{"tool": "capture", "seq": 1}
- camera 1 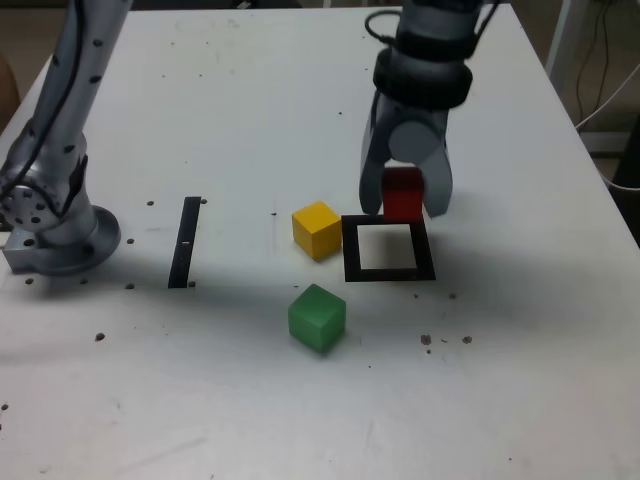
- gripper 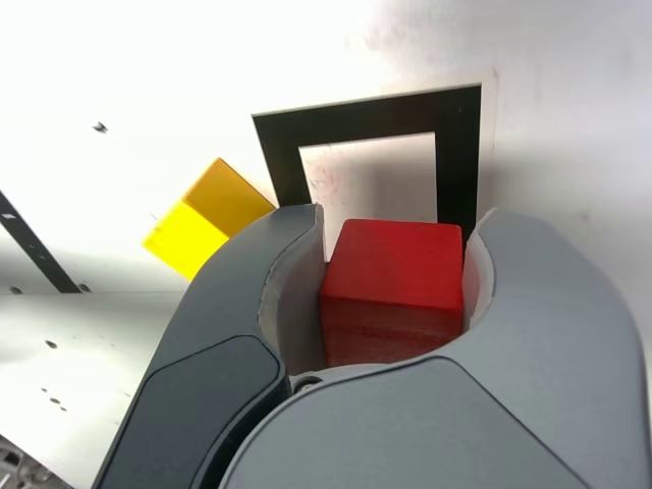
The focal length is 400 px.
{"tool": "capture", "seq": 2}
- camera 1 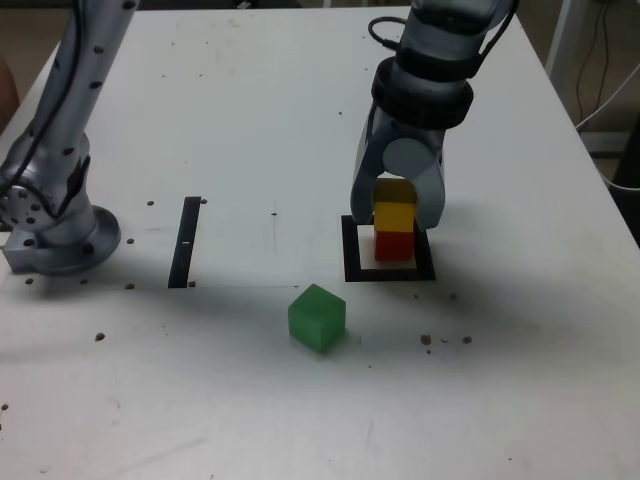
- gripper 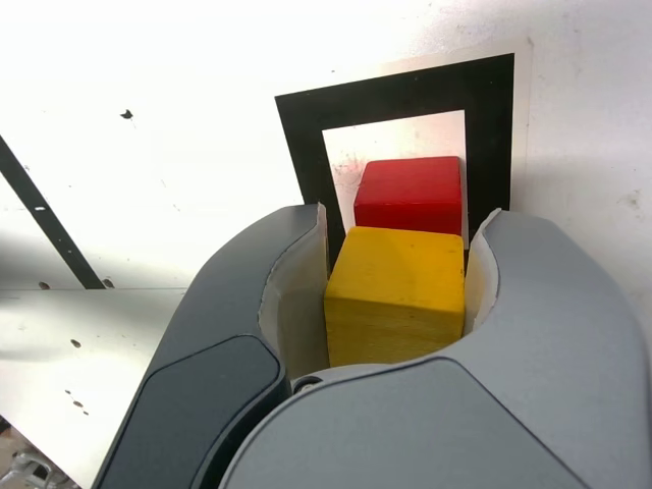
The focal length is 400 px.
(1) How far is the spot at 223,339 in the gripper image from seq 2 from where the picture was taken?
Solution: Around 7.5cm
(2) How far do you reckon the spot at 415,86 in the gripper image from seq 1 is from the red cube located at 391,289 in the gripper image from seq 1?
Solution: Around 9.4cm
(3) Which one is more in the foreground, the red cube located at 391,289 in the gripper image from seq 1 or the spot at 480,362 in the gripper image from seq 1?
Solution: The spot at 480,362 in the gripper image from seq 1
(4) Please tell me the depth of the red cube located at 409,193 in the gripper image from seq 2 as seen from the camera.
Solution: Around 15.3cm
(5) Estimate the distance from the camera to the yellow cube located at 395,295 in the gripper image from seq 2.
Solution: Around 10.8cm
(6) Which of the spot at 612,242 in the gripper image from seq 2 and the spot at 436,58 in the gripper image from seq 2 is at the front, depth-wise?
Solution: The spot at 436,58 in the gripper image from seq 2
